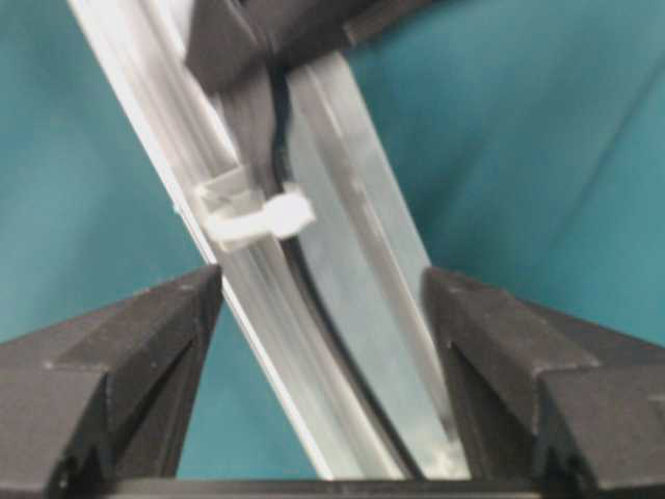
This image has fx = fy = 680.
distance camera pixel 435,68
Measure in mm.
The camera is 229 millimetres from pixel 435,68.
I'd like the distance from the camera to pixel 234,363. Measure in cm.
Estimated at 22.4 centimetres.
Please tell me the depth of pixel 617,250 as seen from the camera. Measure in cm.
Around 26.5 centimetres.
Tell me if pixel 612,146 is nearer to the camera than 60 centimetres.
Yes.
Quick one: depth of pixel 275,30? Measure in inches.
Depth: 5.0 inches.
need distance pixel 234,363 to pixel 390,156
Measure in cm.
Approximately 8.7 centimetres.
